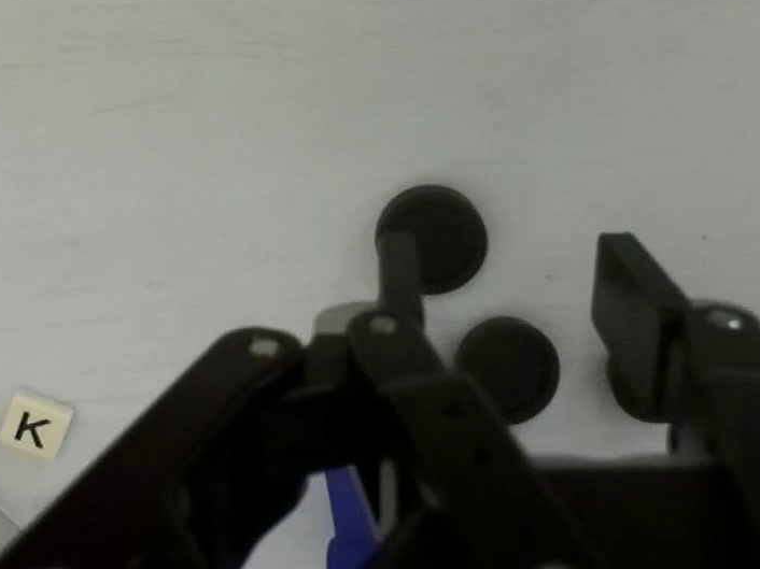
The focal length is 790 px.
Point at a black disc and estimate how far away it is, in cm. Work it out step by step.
Pixel: (428, 212)
Endpoints: (399, 194), (474, 274)
Size in the image = sqrt((474 - 399)^2 + (274 - 194)^2) = 110 px
Actual size ≈ 3.1 cm
Depth = focal length * actual size / size in the image = 790 * 3.1 / 110 = 22.3 cm
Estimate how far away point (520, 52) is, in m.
0.210
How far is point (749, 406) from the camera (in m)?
0.098
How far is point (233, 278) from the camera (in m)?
0.233
